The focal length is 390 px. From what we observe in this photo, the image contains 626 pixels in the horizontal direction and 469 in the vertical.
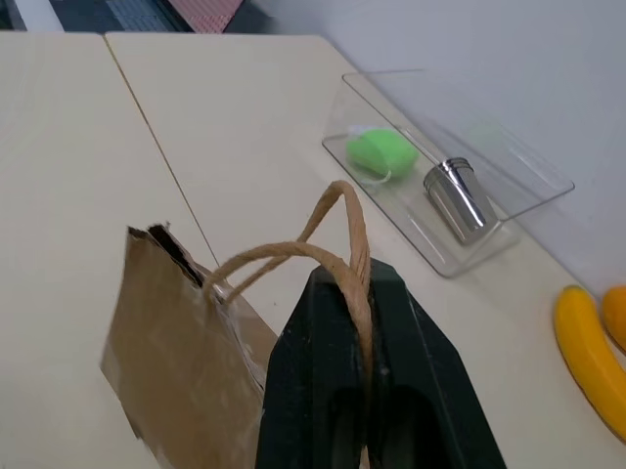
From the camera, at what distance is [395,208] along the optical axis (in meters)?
0.468

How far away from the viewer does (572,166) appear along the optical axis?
47.0cm

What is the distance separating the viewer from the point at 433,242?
0.449 m

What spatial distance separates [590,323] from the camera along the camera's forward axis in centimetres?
39.9

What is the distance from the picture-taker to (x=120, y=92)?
1.494 ft

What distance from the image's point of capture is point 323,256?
0.260 ft

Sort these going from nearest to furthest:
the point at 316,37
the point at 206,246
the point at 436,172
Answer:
the point at 206,246
the point at 436,172
the point at 316,37

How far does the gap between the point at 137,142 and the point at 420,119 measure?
433 mm

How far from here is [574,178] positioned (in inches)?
18.57

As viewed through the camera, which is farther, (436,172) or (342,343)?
(436,172)

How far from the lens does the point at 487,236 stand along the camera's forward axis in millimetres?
417

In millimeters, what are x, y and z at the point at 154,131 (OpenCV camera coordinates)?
(-174, -115, 429)

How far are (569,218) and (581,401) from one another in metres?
0.226

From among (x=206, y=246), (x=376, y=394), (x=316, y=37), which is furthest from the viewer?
(x=316, y=37)

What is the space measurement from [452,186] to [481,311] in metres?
0.151

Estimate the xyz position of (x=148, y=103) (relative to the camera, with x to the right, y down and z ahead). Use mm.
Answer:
(-193, -156, 456)

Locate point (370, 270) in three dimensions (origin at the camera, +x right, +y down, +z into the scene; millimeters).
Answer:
(12, 7, 76)

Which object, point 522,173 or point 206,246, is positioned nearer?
point 206,246

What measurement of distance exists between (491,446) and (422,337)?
17 mm

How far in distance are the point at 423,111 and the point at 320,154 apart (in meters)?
0.233

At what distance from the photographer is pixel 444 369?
6.1cm

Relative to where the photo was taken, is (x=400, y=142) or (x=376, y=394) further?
(x=400, y=142)
